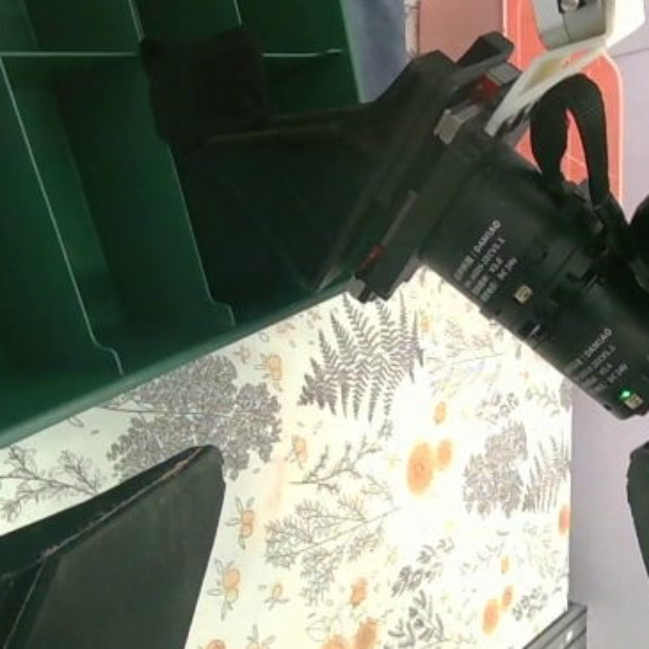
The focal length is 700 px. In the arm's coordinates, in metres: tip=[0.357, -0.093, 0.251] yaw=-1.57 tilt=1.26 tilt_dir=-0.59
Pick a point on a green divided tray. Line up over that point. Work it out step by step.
Green divided tray: pixel (43, 281)
Where the gripper would land: (33, 440)
Error right in the image ≈ 0.023 m
Error up in the image ≈ 0.058 m
Image right, in the arm's axes = (cos(yaw), sin(yaw)) = (cos(-1.57), sin(-1.57)) = (0.001, -1.000)
Image up, in the arm's axes = (-sin(yaw), cos(yaw)) = (1.000, 0.001)
Move = error right × image right + error up × image up = 0.023 × (0.001, -1.000) + 0.058 × (1.000, 0.001) = (0.058, -0.023) m
Goal = tip + move = (0.357, -0.093) + (0.058, -0.023) = (0.415, -0.116) m
Distance to move = √(0.058² + (-0.023)²) = 0.062 m
Lined up before moving (within 0.02 m)? 0.062 ≥ 0.02, so no
